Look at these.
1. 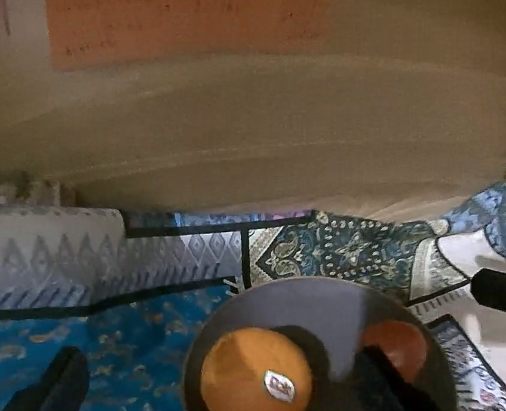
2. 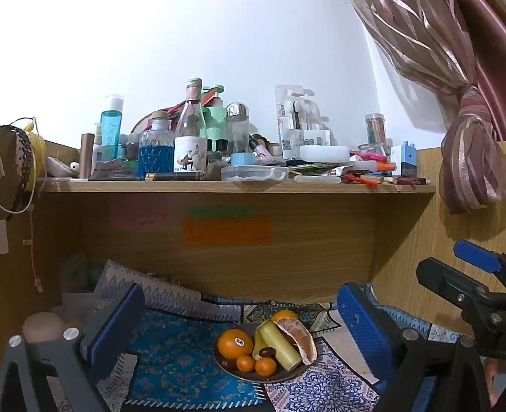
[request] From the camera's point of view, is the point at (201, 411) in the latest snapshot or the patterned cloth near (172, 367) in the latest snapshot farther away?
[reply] The patterned cloth near (172, 367) in the latest snapshot
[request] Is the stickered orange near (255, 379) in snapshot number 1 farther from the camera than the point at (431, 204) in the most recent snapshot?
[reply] No
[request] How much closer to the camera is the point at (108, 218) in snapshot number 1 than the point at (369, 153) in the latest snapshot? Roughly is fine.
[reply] 199 millimetres
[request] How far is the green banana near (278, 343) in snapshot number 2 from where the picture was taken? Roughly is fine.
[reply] About 360 millimetres
